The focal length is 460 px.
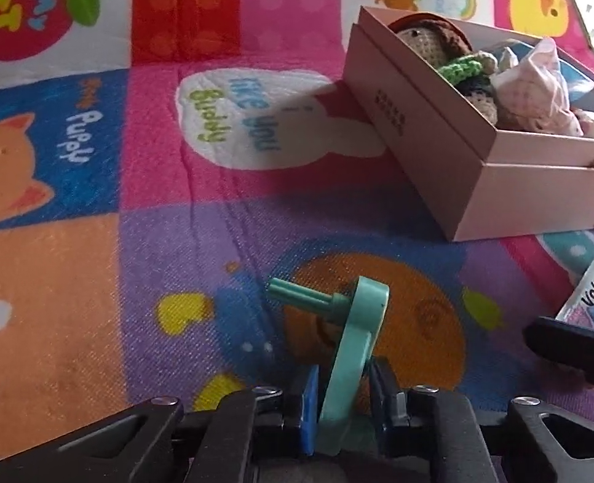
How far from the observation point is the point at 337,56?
1.322ft

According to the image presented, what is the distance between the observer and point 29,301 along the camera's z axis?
6.96 inches

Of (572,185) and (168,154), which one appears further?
(168,154)

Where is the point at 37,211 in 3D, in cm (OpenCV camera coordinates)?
(-13.9, -1.7, 21.8)

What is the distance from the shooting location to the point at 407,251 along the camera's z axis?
225 millimetres

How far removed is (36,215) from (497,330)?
9.32 inches

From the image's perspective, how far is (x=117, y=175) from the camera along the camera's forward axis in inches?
9.66

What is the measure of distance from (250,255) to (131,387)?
0.083 m

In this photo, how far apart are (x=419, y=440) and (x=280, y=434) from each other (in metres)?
0.031

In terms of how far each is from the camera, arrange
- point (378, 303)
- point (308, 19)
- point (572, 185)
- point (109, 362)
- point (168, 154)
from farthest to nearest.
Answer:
point (308, 19), point (168, 154), point (572, 185), point (109, 362), point (378, 303)

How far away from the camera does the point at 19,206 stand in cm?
22.0

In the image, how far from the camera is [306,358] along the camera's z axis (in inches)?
6.88

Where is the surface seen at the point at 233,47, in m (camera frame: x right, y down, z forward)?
(-0.059, -0.173, 0.385)

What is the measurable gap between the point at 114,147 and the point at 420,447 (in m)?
0.245

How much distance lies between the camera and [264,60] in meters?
0.379

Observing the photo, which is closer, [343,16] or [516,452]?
[516,452]

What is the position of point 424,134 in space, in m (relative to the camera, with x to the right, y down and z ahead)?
(0.071, -0.061, 0.247)

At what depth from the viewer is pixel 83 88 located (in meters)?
0.321

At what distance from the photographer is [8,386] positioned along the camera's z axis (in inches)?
5.78

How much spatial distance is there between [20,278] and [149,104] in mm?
167

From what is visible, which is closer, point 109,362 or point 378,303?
point 378,303

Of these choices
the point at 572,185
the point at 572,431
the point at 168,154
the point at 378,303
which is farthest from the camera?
the point at 168,154

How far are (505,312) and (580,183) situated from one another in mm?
92
